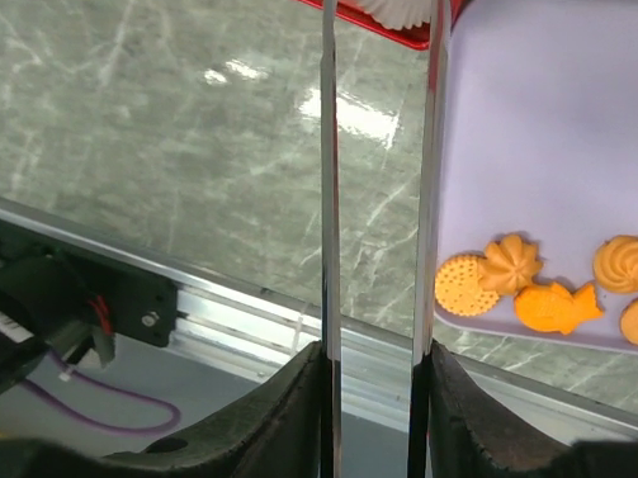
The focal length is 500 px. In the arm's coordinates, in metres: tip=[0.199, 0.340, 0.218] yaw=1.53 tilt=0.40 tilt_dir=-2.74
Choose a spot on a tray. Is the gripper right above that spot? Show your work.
Tray: pixel (605, 114)
Spot straight below the gripper: (443, 168)
Error right in the image ≈ 0.094 m
Error up in the image ≈ 0.036 m
Image right, in the arm's axes = (cos(yaw), sin(yaw)) = (cos(1.53), sin(1.53)) = (0.041, 0.999)
Image up, in the arm's axes = (-sin(yaw), cos(yaw)) = (-0.999, 0.041)
Move = error right × image right + error up × image up = 0.094 × (0.041, 0.999) + 0.036 × (-0.999, 0.041) = (-0.032, 0.095) m
Goal = tip + move = (0.199, 0.340) + (-0.032, 0.095) = (0.167, 0.435) m
Length of the move = √((-0.032)² + 0.095²) = 0.100 m
Lined up (within 0.02 m)? 0.100 ≥ 0.02, so no
